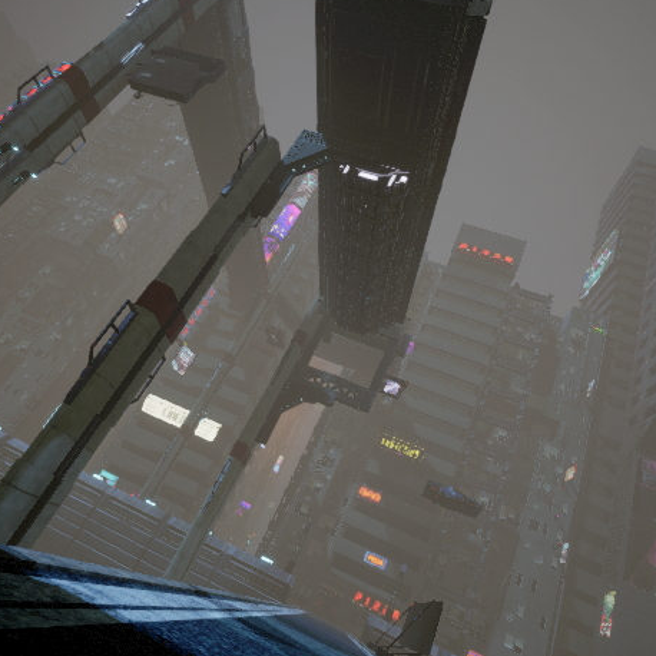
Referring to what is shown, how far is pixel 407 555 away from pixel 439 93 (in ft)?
138

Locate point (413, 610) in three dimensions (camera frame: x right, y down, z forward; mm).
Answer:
(4381, 14598, 22512)

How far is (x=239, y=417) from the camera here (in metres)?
57.1

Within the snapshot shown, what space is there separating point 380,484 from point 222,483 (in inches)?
1035

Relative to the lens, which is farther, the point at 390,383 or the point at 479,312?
the point at 479,312

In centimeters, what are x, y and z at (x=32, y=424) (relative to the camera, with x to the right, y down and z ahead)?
(-4173, 1376, 6232)

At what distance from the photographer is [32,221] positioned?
7265 centimetres

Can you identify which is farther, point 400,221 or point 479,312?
point 479,312

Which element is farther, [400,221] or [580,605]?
[580,605]

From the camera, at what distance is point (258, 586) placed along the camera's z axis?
34814mm

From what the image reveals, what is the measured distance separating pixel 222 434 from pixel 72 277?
36.4m

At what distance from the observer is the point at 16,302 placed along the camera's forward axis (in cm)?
6696

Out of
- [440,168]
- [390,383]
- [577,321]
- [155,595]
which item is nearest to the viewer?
[155,595]

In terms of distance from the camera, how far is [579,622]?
4568 centimetres

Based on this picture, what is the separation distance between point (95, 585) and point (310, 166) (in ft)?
59.2

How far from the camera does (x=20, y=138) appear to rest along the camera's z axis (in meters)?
19.9

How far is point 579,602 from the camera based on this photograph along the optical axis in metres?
46.3

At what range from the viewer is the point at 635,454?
51.9 m

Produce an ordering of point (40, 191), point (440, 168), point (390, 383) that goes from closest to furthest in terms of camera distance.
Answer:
point (440, 168)
point (390, 383)
point (40, 191)

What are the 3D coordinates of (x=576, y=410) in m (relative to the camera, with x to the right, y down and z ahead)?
(30.47, 10.34, 56.62)

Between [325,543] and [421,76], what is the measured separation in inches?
1755

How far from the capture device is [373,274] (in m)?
24.4

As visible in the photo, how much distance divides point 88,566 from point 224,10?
3654 centimetres
